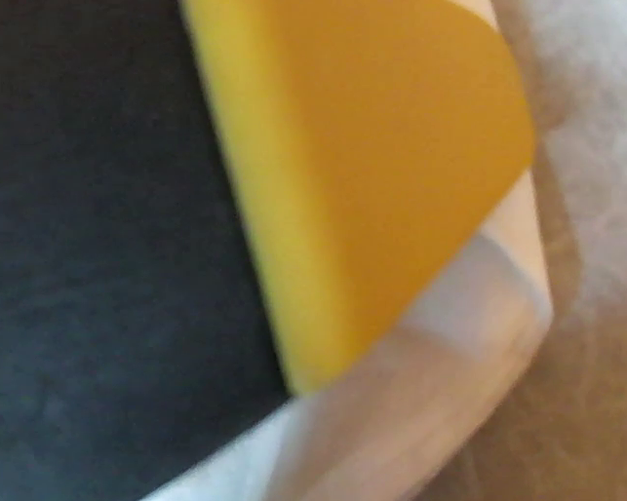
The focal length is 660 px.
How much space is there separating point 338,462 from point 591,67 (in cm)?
6.1

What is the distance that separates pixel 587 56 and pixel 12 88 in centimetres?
5.8

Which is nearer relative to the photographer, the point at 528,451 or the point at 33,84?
the point at 33,84

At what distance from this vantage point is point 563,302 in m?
0.07

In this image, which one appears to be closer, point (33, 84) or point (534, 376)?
point (33, 84)

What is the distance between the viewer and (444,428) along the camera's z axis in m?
0.08

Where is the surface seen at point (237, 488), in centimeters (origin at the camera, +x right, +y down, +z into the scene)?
(-1.2, 4.0, 10.4)

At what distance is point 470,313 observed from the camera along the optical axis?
0.260 ft

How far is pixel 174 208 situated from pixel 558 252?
1.87 inches

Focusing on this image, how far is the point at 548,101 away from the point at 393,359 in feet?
0.13

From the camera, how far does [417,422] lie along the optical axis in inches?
3.28

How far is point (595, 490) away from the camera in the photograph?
0.07 metres

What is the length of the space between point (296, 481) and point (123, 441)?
0.185 feet

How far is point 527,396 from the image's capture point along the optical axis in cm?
7.5

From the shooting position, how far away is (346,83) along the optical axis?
0.04m

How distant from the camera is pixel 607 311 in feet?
0.22

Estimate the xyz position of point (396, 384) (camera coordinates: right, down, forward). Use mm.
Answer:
(11, 18, 86)

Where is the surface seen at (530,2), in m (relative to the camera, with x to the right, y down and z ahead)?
(0.026, -0.028, 0.069)

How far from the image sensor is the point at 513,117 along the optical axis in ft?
0.19

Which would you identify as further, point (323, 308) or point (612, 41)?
point (612, 41)
